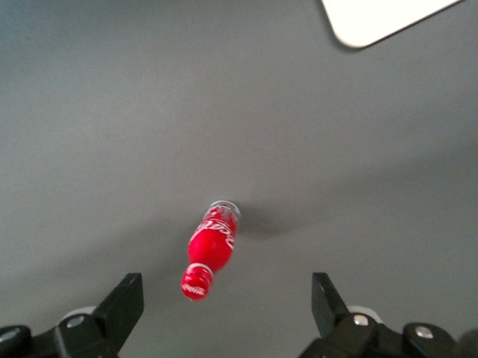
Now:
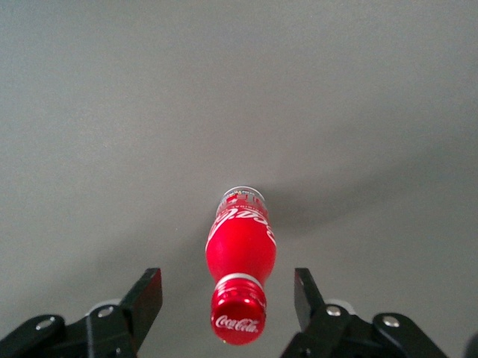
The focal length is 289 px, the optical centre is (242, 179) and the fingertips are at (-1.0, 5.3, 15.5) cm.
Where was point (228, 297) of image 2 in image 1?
[192, 276]
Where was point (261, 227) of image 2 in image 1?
[224, 236]
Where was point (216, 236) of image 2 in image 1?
[196, 239]
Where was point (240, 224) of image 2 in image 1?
[210, 234]
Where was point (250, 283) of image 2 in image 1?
[207, 270]
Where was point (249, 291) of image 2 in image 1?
[205, 274]
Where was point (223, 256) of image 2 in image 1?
[197, 252]
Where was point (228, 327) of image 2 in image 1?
[191, 292]
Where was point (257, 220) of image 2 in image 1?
[222, 231]
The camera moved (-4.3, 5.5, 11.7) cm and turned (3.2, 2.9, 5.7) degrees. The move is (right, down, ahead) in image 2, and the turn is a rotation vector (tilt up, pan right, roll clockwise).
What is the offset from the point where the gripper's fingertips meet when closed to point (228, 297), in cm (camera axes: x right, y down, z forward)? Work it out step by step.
Same point in image 1: (192, 276)
Lens distortion: small
With the camera's turn undone = (192, 276) rotated by (-3.2, -2.9, -5.7) degrees = (187, 301)
Shift in x = 187 - 228 = -41 px
Pixels from centre = 187 - 242 = -55 px
Depth = (focal length * move right - pixels from centre * move ahead) / shift = (289 * (-4.3) - (-55) * 11.7) / (-41) = (-1242.7 - (-643.5)) / (-41) = -599.2 / (-41) = 14.6 cm
Right of the camera = (x - centre x) * depth / focal length = (228 - 242) * 14.6 / 289 = -0.7 cm
Down from the camera = (y - centre y) * depth / focal length = (297 - 179) * 14.6 / 289 = 6.0 cm
From the fingertips = (right, down, depth) - fingertips = (-0.7, 6.0, 14.6) - (-1.0, 5.3, 15.5) = (0.3, 0.7, -0.9) cm
Would closing now pinch that exact spot? yes
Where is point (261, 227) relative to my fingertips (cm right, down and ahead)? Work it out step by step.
Same point in image 1: (224, 236)
Lens distortion: small
With the camera's turn undone = (224, 236) rotated by (-3.2, -2.9, -5.7) degrees = (216, 255)
Shift in x = 216 - 261 = -45 px
Pixels from centre = 216 - 242 = -26 px
Depth = (focal length * move right - pixels from centre * move ahead) / shift = (289 * (-4.3) - (-26) * 11.7) / (-45) = (-1242.7 - (-304.2)) / (-45) = -938.5 / (-45) = 20.9 cm
Right of the camera = (x - centre x) * depth / focal length = (261 - 242) * 20.9 / 289 = 1.4 cm
Down from the camera = (y - centre y) * depth / focal length = (227 - 179) * 20.9 / 289 = 3.5 cm
From the fingertips = (right, down, depth) - fingertips = (1.4, 3.5, 20.9) - (-1.0, 5.3, 15.5) = (2.4, -1.8, 5.4) cm
Would closing now pinch that exact spot? no
